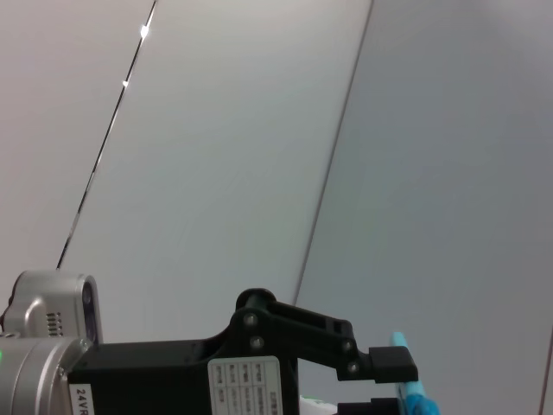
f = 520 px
camera-to-pixel (175, 17) distance (m) = 0.80
more distant of pixel (455, 37) / pixel (19, 202) = pixel (455, 37)
pixel (193, 41) vs pixel (454, 228) nearer = pixel (454, 228)
pixel (9, 157) camera distance (m) = 0.65
pixel (491, 224) range from camera (m) = 0.61
